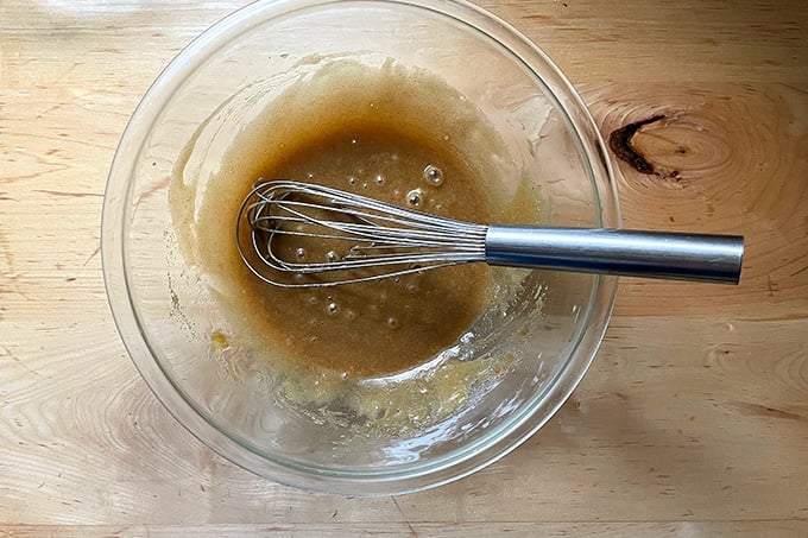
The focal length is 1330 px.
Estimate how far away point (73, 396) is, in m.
0.734
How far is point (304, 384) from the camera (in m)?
0.736
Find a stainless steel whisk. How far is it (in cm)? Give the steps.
Location: (435, 240)
Edges: (235, 229), (742, 258)
Span in pixels = √((742 − 235)² + (258 − 229)²) = 508 px
Real span ≈ 26.9 cm
Depth = focal length × real span ÷ span in pixels = 1330 × 26.9 ÷ 508 = 70.4 cm
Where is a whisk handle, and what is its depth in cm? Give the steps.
Location: (618, 252)
Edges: (485, 245), (742, 259)
Span in pixels = √((742 − 485)² + (259 − 245)²) = 257 px
Real span ≈ 11.6 cm
Depth = focal length × real span ÷ span in pixels = 1330 × 11.6 ÷ 257 = 60.0 cm
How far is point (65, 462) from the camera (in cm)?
73.4
